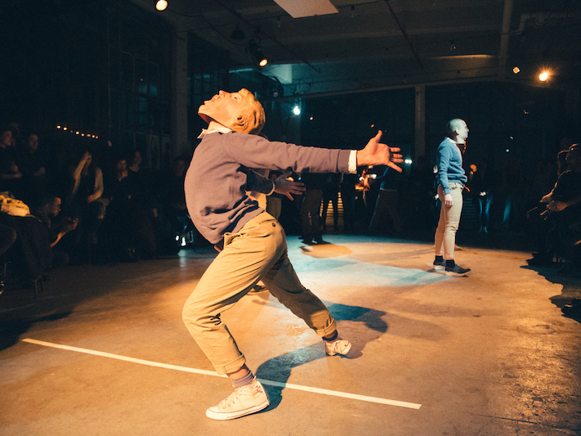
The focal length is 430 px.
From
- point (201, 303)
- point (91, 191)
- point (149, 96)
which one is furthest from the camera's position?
point (149, 96)

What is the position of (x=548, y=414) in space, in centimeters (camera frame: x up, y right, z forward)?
(-88, 116, 194)

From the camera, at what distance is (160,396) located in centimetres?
217

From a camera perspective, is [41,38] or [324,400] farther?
[41,38]

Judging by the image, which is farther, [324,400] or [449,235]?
[449,235]

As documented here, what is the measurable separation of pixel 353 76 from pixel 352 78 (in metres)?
0.11

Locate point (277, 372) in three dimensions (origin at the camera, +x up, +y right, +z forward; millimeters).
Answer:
(-881, -75, 2439)

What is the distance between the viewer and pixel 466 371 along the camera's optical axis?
2.42m

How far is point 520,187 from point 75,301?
1036cm

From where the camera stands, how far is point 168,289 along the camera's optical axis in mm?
4550

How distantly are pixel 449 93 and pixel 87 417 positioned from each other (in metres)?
15.9

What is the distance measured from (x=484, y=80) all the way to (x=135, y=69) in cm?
1107

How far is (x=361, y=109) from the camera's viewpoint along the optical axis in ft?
57.1

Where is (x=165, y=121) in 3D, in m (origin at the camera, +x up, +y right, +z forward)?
(2.45, -3.17, 10.80)

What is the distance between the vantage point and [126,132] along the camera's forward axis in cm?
935

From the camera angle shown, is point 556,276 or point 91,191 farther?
point 91,191

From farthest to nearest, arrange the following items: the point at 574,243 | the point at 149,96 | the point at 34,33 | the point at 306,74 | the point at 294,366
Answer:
the point at 306,74 → the point at 149,96 → the point at 34,33 → the point at 574,243 → the point at 294,366

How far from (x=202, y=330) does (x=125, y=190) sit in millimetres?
5128

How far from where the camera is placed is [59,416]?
1979mm

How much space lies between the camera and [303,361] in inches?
103

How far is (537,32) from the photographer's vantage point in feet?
37.5

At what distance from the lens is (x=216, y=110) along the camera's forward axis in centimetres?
209

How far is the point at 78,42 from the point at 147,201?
3930mm
